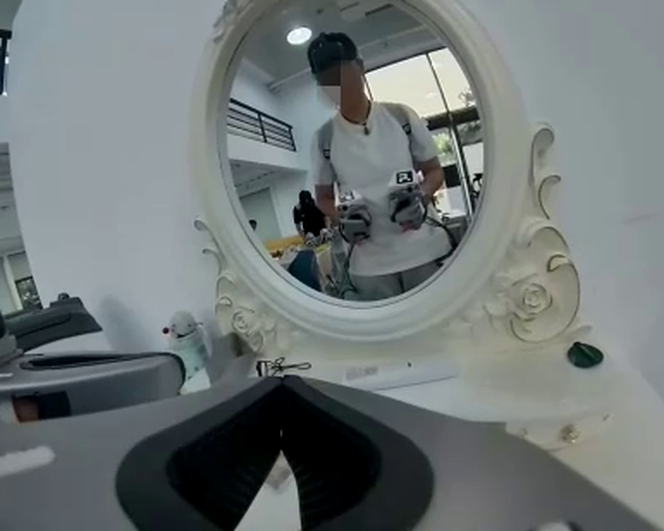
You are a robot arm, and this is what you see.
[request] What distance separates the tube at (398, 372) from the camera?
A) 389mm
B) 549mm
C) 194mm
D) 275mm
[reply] A
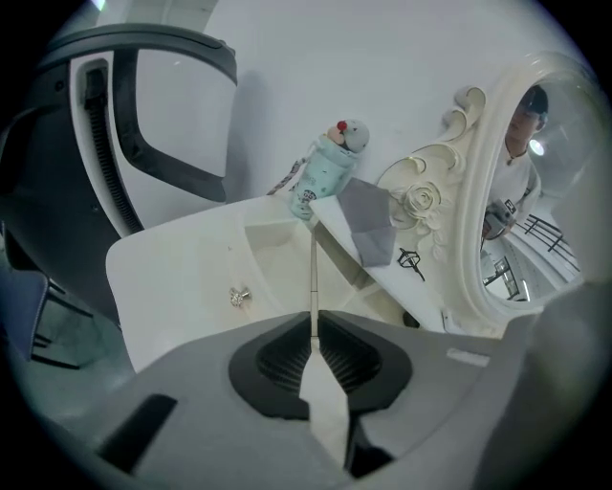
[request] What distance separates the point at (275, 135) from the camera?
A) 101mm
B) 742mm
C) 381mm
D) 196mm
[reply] C
